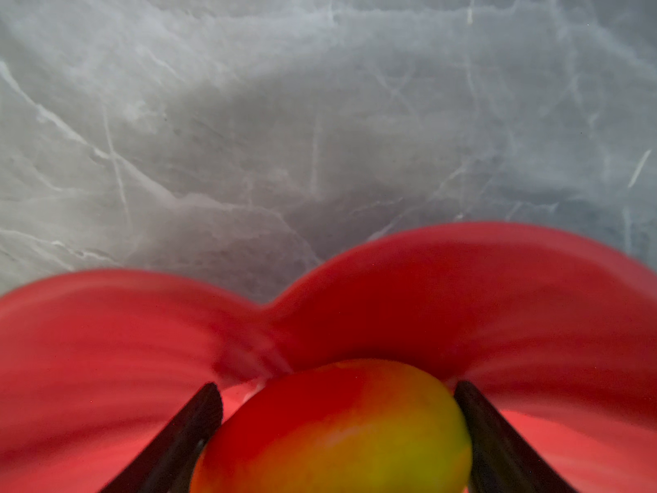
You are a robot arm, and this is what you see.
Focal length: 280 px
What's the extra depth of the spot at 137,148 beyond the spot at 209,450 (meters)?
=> 0.022 meters
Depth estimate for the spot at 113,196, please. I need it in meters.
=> 0.101 meters
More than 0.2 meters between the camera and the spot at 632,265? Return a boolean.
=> false
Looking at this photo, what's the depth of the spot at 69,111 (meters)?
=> 0.096 meters
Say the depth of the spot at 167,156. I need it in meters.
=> 0.096 meters
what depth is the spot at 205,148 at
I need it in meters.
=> 0.094 meters
